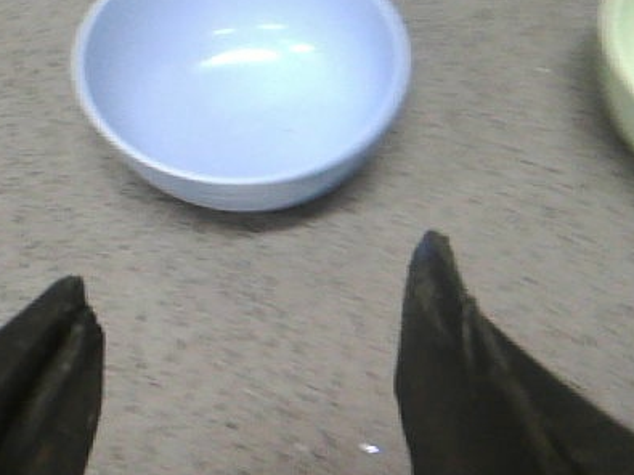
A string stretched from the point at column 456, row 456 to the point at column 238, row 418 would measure 20 cm.
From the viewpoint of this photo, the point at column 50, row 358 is 9 cm away.
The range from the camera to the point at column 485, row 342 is 10 cm.
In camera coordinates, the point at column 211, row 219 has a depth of 33 cm.
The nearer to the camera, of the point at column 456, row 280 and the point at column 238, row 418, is the point at column 456, row 280.
